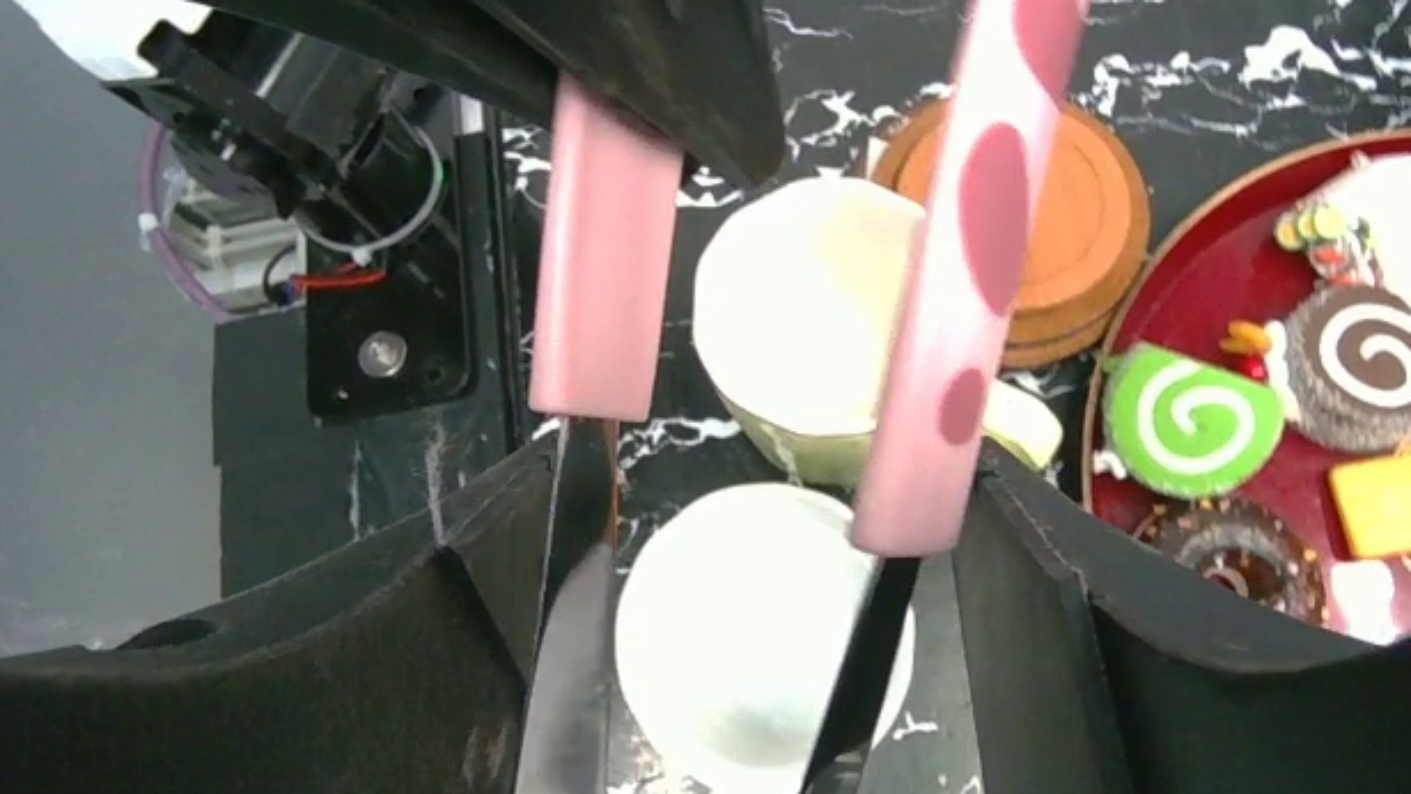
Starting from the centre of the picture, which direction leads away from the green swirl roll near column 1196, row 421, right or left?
Left
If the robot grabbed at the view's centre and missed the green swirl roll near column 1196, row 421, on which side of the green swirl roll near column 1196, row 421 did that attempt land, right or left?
Left
